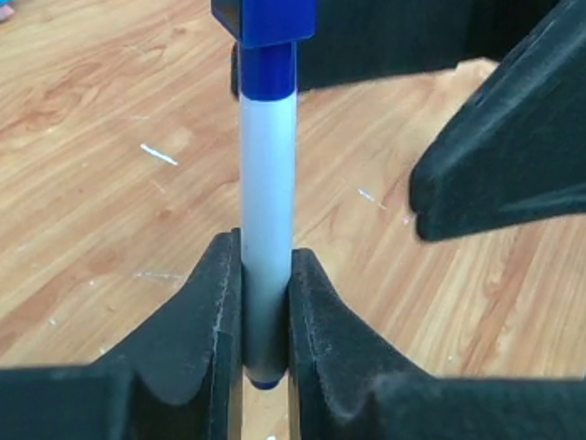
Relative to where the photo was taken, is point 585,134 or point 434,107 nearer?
point 585,134

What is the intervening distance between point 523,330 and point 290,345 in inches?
13.53

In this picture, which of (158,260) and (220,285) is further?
(158,260)

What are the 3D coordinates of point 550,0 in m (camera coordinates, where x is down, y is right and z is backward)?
(-0.052, 0.061, -0.154)

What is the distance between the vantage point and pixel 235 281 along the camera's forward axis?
11.8 cm

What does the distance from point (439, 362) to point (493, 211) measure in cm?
30.9

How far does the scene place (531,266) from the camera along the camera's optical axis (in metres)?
0.47

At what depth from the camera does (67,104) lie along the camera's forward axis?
1.336 ft

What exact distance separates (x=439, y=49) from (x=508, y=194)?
0.08 meters

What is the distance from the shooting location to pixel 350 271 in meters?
0.40

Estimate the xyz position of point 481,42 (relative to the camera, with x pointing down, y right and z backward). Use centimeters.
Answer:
(-4.6, 4.9, -17.0)

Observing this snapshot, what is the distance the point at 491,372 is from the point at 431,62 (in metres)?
0.28

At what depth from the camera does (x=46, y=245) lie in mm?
342

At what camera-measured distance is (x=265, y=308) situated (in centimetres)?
12.0

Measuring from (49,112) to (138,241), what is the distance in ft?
0.35

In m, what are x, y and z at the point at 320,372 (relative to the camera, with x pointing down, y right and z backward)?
(0.018, 0.003, -0.080)

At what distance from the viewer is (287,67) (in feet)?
0.30

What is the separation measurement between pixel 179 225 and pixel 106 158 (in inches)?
2.49

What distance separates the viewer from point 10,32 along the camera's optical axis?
429 mm

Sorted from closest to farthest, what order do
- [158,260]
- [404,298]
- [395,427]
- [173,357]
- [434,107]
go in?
[395,427] < [173,357] < [158,260] < [404,298] < [434,107]

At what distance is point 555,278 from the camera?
468mm

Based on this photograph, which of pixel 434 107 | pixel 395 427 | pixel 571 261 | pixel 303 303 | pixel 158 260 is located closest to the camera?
pixel 395 427
